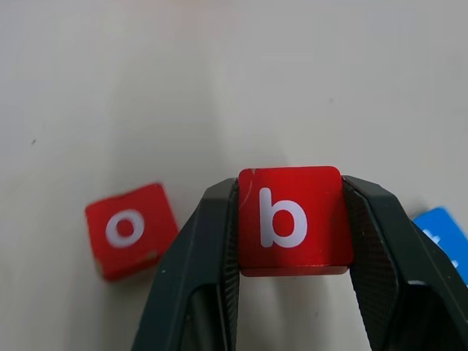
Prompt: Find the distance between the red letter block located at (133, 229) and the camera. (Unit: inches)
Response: around 4.6 in

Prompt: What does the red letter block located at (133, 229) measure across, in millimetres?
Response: around 30 mm

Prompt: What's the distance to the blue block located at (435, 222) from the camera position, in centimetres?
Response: around 12.4 cm

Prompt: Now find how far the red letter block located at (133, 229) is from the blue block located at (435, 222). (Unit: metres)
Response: around 0.115 m

